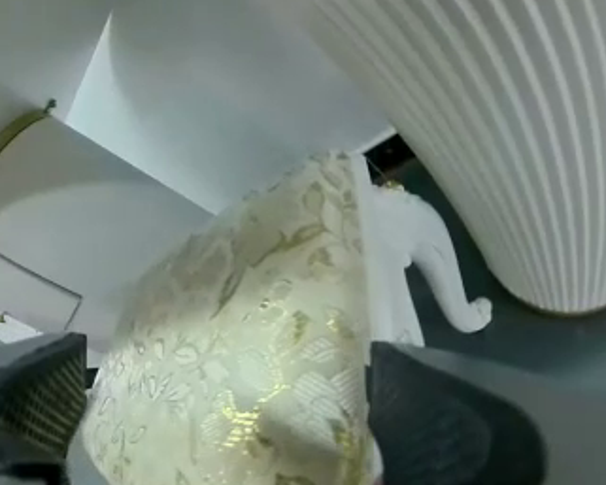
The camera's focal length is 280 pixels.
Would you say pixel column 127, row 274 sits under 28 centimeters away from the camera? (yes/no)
no
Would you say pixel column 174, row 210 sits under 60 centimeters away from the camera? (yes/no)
yes
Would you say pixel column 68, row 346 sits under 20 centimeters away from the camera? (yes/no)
yes
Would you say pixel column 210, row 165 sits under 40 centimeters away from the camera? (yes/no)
no
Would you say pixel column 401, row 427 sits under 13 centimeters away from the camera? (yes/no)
yes
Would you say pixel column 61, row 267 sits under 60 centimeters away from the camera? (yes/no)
yes
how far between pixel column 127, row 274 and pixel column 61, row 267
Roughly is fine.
~11 centimeters
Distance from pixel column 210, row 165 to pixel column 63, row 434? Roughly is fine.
~65 centimeters
